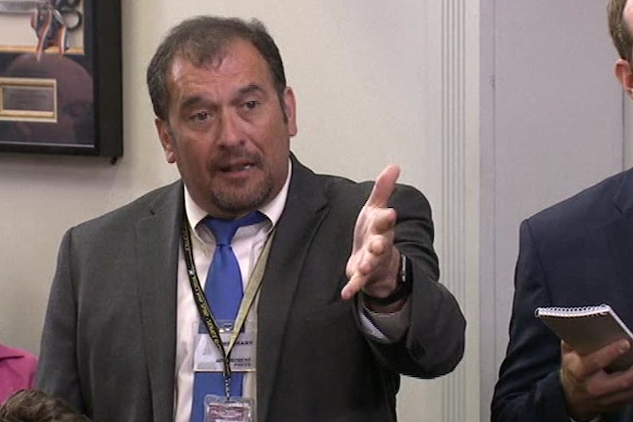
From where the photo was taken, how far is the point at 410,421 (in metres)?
5.49

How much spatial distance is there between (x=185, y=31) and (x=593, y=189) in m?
0.81

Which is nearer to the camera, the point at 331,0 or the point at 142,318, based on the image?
the point at 142,318

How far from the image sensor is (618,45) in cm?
417

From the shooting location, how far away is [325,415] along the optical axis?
4378 mm

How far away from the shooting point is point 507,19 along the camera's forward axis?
17.0ft

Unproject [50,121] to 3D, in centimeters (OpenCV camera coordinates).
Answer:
(-66, -22, 613)

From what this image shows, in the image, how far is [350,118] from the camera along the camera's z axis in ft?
18.2

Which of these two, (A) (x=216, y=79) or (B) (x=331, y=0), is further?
(B) (x=331, y=0)

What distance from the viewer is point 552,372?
430cm

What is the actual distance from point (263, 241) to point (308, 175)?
15 centimetres

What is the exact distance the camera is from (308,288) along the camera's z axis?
444cm

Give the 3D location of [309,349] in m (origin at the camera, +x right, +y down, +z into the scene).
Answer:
(-0.01, 0.25, 4.39)

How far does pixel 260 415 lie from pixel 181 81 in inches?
25.3

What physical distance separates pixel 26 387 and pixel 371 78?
4.06 feet

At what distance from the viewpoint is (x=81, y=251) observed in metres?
4.73

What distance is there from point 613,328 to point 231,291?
3.25ft

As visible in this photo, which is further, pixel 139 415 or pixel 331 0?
pixel 331 0

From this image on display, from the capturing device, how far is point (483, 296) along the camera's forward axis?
5214mm

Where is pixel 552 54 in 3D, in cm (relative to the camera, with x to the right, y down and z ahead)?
(50, -33, 525)

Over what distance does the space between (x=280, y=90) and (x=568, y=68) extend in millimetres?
952
